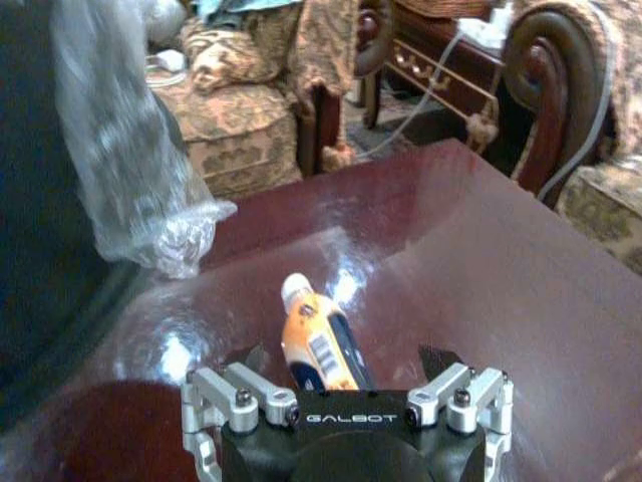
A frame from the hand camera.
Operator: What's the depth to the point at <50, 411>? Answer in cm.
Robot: 27.3 cm from the camera.
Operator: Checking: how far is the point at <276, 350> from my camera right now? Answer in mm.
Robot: Roughly 333 mm from the viewpoint.
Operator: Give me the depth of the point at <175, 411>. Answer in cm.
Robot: 28.3 cm from the camera.
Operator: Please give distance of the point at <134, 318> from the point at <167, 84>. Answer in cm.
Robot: My estimate is 68.1 cm.
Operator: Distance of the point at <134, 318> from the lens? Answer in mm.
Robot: About 341 mm from the camera.
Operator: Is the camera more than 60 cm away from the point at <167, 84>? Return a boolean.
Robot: True
